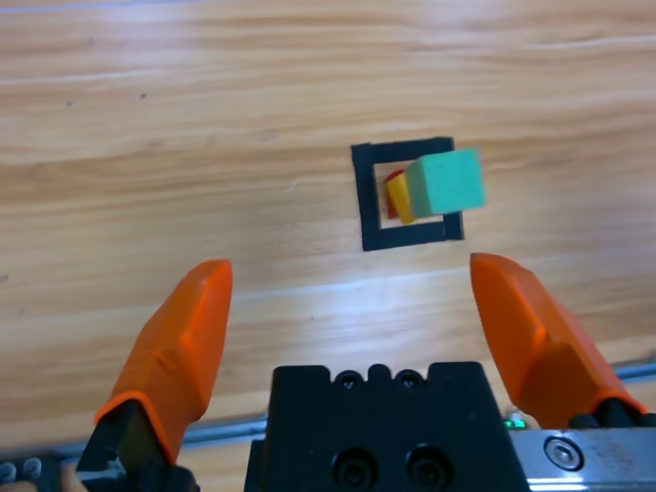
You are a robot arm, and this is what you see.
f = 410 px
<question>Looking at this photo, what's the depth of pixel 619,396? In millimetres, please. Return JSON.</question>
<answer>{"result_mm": 81}</answer>
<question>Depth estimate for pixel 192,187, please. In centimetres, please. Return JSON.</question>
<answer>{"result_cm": 37.5}</answer>
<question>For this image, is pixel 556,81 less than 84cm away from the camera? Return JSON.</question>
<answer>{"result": true}</answer>
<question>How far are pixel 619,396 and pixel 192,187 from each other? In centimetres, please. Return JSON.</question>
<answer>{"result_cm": 35.8}</answer>
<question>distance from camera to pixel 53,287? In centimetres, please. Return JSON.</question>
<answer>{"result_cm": 36.1}</answer>
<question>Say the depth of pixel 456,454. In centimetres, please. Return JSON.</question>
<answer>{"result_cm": 6.4}</answer>
